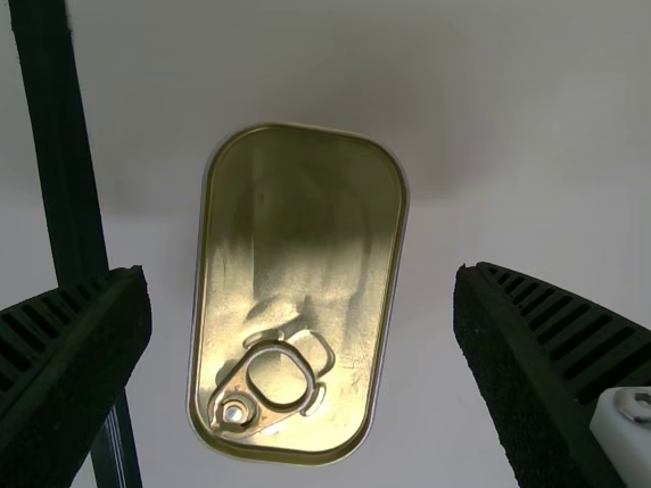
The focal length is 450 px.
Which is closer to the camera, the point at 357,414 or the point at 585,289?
the point at 357,414

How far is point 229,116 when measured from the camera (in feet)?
0.539

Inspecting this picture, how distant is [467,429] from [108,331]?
0.156 metres

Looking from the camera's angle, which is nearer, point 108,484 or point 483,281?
point 483,281

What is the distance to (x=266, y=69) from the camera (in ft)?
0.532

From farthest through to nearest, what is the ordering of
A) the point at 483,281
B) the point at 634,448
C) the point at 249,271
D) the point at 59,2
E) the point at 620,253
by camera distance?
the point at 620,253 → the point at 59,2 → the point at 249,271 → the point at 483,281 → the point at 634,448

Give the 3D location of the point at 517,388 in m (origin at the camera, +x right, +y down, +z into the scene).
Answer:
(0.034, 0.026, 0.078)

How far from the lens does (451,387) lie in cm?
18.6

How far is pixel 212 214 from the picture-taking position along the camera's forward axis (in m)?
0.124

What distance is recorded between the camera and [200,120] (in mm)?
164

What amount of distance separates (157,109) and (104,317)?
96mm

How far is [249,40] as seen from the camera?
0.526 ft

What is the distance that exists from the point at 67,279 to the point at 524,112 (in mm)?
186

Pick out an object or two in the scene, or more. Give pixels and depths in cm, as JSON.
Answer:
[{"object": "tin", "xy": [301, 215], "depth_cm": 12.5}]

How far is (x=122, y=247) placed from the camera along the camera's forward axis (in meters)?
0.171

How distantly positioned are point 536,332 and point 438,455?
13.1 cm

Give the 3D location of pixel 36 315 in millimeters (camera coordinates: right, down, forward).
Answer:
(-58, 14, 90)

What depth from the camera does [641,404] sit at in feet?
0.202
